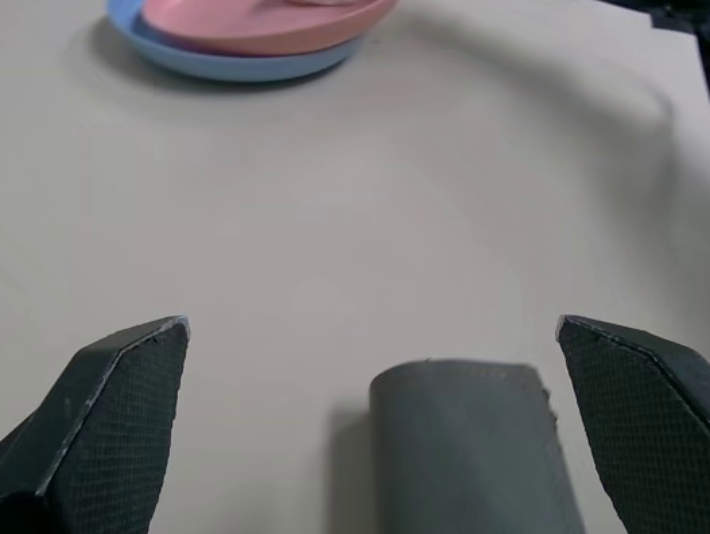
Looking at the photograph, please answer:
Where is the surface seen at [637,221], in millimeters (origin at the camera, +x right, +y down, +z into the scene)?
(155, -25, 300)

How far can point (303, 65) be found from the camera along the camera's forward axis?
1.146 feet

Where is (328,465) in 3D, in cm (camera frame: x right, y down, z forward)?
(-0.9, 6.7, 17.6)

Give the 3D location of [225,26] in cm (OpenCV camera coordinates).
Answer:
(-9.9, -18.4, 40.6)

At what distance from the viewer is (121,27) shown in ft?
1.168

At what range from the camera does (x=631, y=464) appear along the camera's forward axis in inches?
3.12

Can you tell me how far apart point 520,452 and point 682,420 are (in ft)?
0.306

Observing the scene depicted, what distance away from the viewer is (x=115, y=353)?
0.235 ft

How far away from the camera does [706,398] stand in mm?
67

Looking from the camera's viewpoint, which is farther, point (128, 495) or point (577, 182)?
point (577, 182)

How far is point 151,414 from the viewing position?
80 millimetres

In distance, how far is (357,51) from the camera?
1.350 feet

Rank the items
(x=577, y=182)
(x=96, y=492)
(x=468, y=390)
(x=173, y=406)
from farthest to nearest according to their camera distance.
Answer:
(x=577, y=182)
(x=468, y=390)
(x=173, y=406)
(x=96, y=492)

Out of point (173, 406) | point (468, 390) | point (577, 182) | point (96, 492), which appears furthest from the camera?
point (577, 182)

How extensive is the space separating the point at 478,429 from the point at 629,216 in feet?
0.656

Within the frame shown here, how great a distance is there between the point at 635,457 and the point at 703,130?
387 millimetres

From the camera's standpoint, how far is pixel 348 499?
16.9cm

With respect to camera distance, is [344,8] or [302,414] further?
[344,8]

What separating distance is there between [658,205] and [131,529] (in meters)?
0.326

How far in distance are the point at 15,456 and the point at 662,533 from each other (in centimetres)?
8.2

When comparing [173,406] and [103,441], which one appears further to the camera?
[173,406]

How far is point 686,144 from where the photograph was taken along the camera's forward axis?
1.209ft

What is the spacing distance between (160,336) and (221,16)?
395mm
